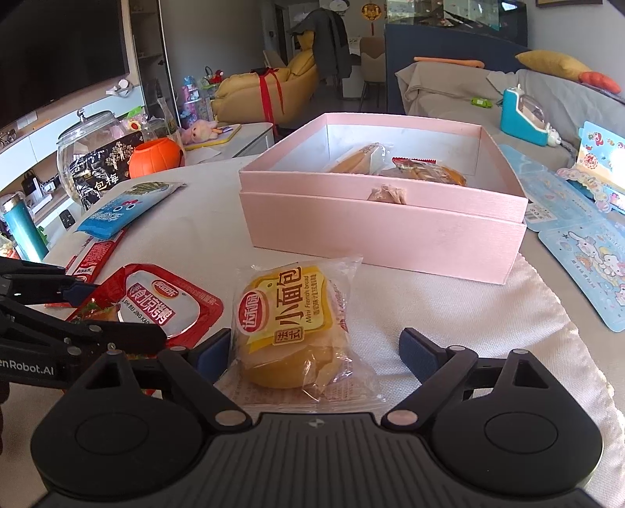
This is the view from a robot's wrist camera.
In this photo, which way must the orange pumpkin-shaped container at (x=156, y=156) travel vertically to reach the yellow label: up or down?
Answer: down
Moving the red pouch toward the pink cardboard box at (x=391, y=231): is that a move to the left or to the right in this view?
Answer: right
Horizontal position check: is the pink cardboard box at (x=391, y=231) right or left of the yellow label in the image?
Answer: right
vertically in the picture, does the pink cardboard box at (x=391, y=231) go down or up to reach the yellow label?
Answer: down
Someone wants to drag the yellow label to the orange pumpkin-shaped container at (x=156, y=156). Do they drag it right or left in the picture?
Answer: left
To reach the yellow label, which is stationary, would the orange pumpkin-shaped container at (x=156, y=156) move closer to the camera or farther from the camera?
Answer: closer
